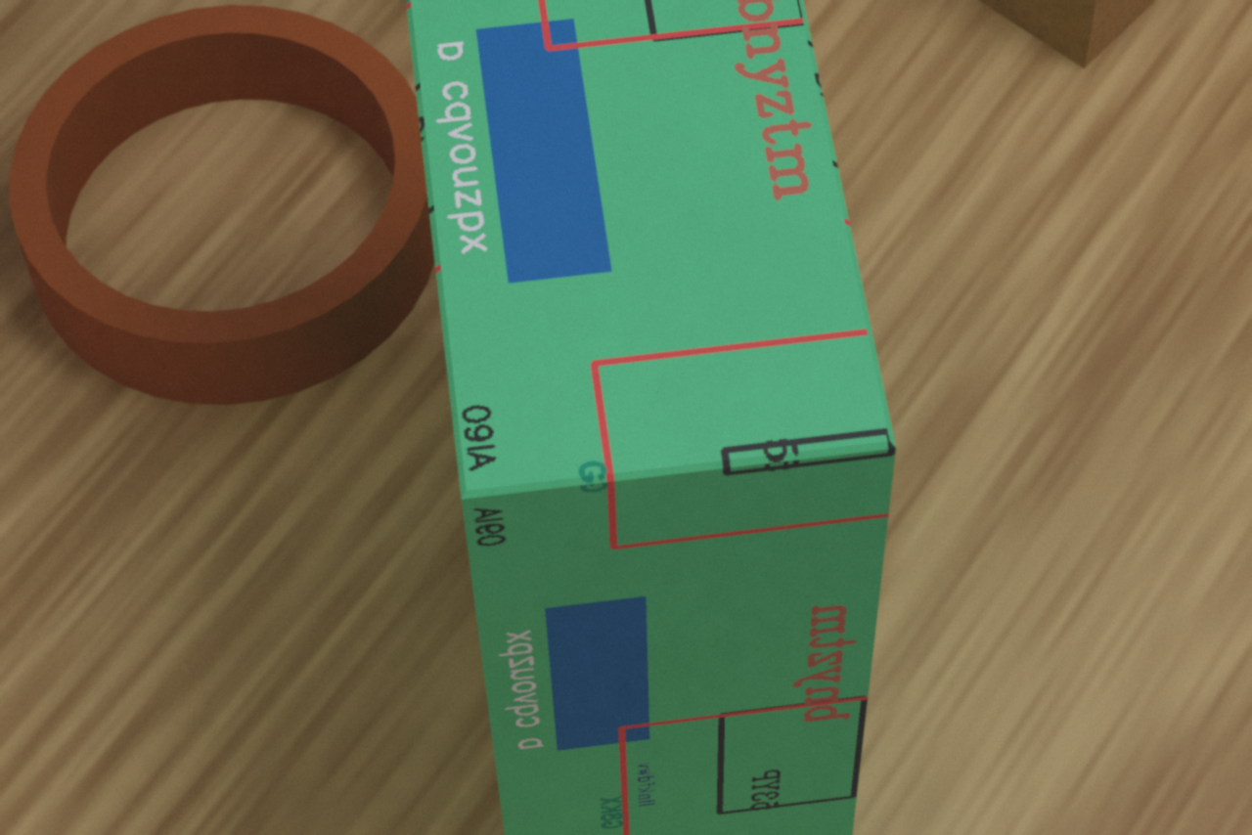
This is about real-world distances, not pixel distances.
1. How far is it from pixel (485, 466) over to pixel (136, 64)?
Straight line: 0.284 m.
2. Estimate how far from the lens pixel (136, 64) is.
Looks like 0.656 m.
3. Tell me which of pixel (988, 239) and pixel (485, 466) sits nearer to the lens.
Pixel (485, 466) is closer to the camera.
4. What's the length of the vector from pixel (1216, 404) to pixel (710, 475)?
approx 0.254 m
